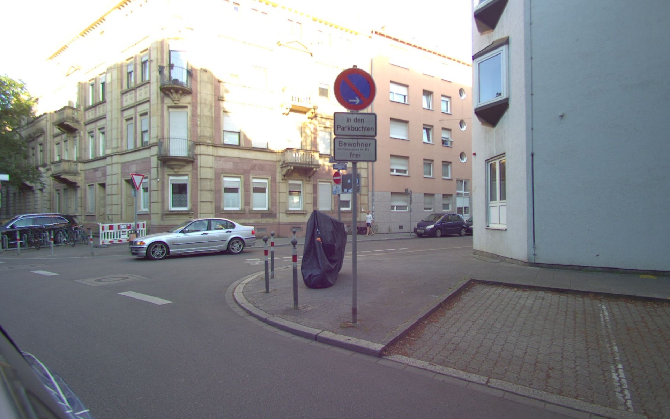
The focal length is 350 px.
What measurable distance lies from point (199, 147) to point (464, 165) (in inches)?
877

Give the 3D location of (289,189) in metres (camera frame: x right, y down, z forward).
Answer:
(-2.50, -1.13, 21.45)

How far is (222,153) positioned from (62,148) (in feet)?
53.5

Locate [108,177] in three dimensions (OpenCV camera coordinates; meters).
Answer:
(-13.90, -1.88, 21.81)

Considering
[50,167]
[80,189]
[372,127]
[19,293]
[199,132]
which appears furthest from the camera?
[50,167]

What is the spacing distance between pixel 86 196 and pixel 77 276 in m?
18.7

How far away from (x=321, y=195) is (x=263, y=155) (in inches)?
184

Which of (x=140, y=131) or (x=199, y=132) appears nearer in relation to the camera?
(x=199, y=132)

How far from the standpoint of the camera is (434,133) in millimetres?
28627

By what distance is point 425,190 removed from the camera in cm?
2782

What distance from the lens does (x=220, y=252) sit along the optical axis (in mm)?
12921

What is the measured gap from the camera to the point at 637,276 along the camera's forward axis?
23.8ft

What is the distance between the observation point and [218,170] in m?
19.2

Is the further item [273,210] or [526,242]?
[273,210]

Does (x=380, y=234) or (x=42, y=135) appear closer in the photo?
(x=380, y=234)

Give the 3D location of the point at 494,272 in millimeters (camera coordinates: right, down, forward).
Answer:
(3781, 1428, 7999)

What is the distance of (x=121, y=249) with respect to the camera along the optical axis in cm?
1591

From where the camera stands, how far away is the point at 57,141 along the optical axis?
27289 mm

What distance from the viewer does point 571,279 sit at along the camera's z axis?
699 cm

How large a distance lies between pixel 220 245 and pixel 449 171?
22.6 m

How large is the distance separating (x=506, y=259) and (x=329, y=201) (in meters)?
14.5

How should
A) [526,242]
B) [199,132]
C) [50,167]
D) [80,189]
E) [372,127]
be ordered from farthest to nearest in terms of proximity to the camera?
[50,167] → [80,189] → [199,132] → [526,242] → [372,127]

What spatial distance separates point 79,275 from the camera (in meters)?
8.85
